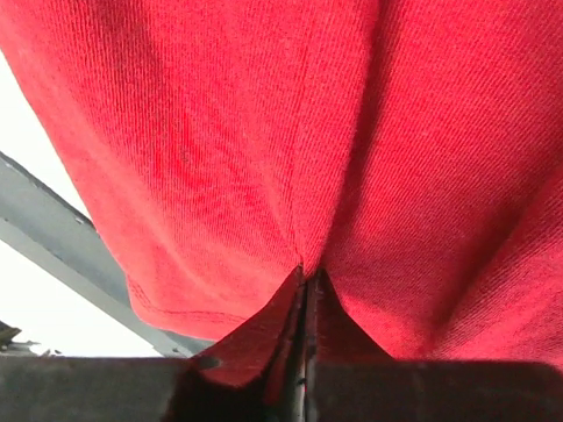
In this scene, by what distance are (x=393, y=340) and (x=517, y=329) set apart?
0.046m

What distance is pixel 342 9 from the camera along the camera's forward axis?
3.05 inches

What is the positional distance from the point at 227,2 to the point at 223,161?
0.043m

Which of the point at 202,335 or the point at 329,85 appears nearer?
the point at 329,85

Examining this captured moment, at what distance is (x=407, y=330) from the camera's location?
14.7cm

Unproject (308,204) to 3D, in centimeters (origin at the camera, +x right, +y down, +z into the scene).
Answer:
(0.7, -0.2, 11.3)

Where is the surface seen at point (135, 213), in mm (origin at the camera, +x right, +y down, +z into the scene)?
(-49, 1, 159)

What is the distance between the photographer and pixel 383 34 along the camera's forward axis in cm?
8.0

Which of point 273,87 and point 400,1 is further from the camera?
point 273,87

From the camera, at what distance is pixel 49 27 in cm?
10.5

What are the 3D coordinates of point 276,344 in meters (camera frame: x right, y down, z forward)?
(-0.001, 0.025, 0.085)

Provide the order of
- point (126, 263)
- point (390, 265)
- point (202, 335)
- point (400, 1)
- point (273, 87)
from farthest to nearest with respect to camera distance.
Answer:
point (202, 335) > point (126, 263) > point (390, 265) > point (273, 87) > point (400, 1)

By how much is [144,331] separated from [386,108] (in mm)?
276

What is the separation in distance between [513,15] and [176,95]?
0.075 m

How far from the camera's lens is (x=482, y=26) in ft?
0.233

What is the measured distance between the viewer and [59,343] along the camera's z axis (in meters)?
0.554

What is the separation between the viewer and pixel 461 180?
0.094 meters

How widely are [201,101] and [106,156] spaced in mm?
40

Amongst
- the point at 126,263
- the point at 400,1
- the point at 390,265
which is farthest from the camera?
the point at 126,263

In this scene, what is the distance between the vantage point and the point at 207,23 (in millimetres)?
95

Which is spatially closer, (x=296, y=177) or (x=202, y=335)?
(x=296, y=177)

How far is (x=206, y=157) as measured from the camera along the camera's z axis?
0.123 meters

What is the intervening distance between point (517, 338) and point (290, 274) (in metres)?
0.067
